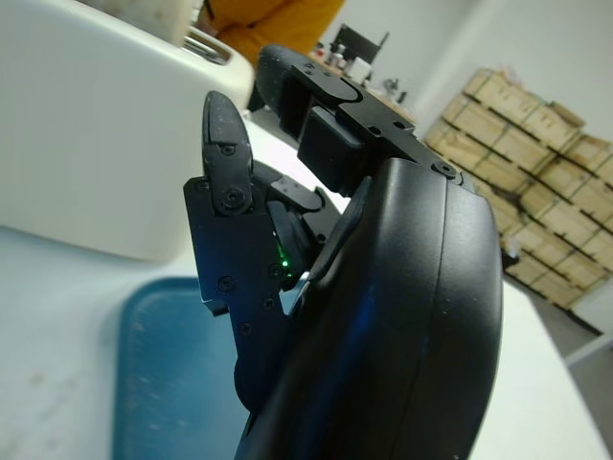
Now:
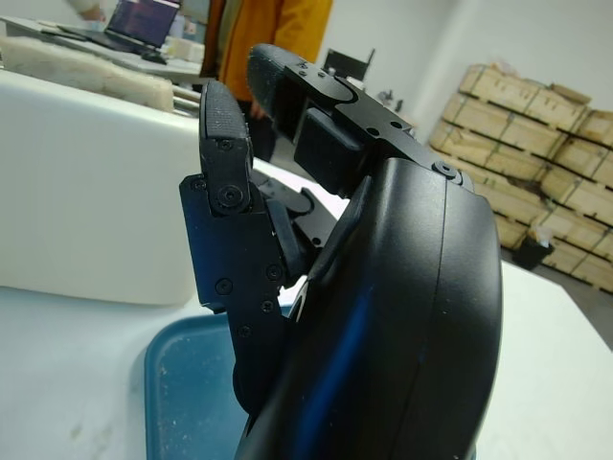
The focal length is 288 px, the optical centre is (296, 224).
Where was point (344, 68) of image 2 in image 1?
[355, 47]
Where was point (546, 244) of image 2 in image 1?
[513, 255]
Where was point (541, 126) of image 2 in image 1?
[533, 141]
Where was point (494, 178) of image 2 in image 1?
[479, 185]
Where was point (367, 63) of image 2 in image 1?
[378, 46]
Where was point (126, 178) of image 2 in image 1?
[123, 115]
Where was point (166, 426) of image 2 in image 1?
[136, 383]
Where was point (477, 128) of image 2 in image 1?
[473, 133]
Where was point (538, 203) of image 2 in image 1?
[515, 215]
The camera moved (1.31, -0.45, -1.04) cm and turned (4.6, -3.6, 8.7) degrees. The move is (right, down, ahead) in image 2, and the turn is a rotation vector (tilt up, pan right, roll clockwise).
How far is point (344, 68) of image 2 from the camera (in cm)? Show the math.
In image 1: (355, 47)
Lens distortion: small
Corrected for the turn = (355, 47) rotated by (-4.6, 3.6, -8.7) degrees = (346, 68)
Disparity in x = 346 - 344 = 2 px, too small to triangulate
Depth by eye ≈ 357.0 cm
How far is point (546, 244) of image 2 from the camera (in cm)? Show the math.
In image 1: (513, 255)
Lens distortion: small
Corrected for the turn = (513, 255) rotated by (-4.6, 3.6, -8.7) degrees = (549, 244)
Disparity in x = 549 - 546 = 3 px, too small to triangulate
Depth by eye ≈ 266.5 cm
